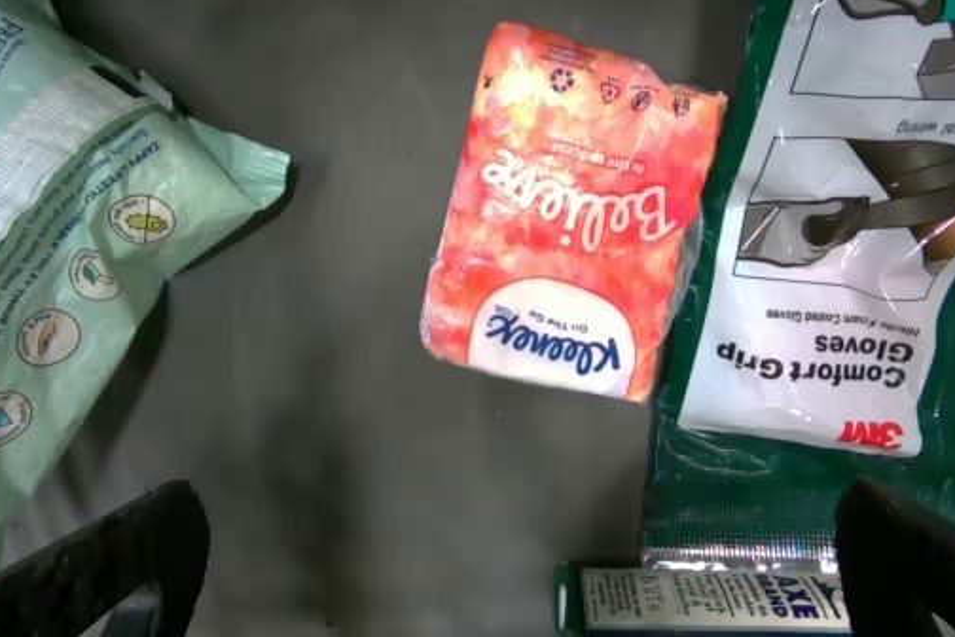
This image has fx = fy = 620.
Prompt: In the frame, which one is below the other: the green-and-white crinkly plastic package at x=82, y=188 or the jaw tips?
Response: the jaw tips

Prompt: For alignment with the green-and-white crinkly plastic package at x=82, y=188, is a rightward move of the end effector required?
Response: no

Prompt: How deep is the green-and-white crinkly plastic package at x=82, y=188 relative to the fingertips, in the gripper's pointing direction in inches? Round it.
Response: 2

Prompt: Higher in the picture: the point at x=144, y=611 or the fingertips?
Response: the fingertips

